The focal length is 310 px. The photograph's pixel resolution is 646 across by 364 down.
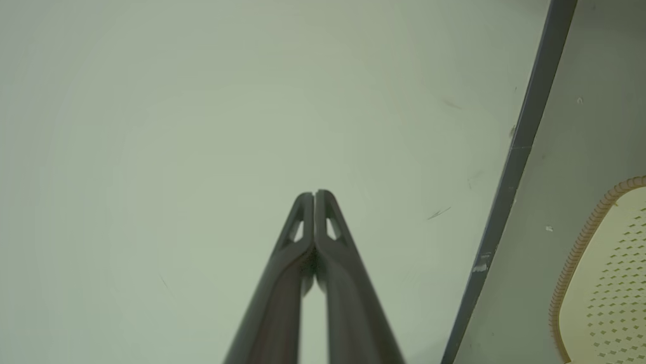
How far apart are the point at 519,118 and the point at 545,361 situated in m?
0.476

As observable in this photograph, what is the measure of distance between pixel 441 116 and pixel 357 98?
0.160 meters

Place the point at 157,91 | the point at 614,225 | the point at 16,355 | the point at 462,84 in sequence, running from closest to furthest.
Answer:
the point at 614,225 < the point at 157,91 < the point at 462,84 < the point at 16,355

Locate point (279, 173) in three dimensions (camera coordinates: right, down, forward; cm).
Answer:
(-8.1, -1.6, 59.1)

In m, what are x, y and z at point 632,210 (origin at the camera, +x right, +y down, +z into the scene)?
(0.330, 0.030, 0.348)

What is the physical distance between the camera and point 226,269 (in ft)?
2.290

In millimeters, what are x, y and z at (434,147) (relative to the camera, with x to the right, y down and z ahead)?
(212, -64, 617)

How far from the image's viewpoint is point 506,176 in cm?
67.9

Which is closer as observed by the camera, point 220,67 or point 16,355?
point 220,67

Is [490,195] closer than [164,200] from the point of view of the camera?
No

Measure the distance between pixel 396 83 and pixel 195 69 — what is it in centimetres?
31.6

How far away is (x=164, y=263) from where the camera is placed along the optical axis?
651 millimetres

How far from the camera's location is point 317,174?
1.994 feet

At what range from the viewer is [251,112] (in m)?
0.515

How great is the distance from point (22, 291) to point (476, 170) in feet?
3.234

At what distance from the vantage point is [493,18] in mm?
497

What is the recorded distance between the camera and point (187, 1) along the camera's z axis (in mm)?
409

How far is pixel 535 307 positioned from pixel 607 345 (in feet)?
0.825

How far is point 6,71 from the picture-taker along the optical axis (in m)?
0.398

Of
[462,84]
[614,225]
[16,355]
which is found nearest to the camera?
[614,225]

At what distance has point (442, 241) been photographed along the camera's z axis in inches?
30.47

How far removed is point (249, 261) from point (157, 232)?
203 mm

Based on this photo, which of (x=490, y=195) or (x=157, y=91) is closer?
(x=157, y=91)
